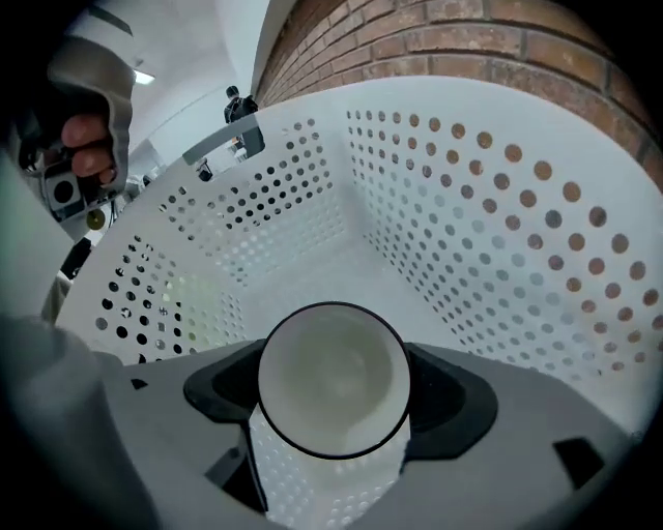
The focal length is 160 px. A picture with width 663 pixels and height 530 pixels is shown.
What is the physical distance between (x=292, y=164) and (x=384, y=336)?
187 millimetres

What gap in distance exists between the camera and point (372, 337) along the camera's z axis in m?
0.090

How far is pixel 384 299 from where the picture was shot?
0.688 ft

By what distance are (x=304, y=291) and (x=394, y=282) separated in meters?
0.136

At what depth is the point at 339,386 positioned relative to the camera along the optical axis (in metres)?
0.084

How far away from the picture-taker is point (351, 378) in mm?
85

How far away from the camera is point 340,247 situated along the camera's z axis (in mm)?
265

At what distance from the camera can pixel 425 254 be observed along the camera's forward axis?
0.138 meters

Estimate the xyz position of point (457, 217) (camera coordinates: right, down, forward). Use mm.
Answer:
(86, -33, 89)

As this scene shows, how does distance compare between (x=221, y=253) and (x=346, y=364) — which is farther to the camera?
(x=221, y=253)

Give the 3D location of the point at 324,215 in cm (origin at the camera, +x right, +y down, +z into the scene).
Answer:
(-1.1, -7.2, 21.9)

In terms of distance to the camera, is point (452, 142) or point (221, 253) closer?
point (452, 142)

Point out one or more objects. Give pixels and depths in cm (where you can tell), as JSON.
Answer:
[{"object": "white cup", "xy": [332, 366], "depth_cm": 8.9}, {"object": "white perforated basket", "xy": [486, 239]}]

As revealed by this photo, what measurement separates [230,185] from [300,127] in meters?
0.097

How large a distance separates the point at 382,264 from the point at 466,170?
174 mm

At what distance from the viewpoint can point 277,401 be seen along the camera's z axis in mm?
70

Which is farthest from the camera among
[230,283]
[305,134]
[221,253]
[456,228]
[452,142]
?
[230,283]

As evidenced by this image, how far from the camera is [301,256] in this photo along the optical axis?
0.825 feet
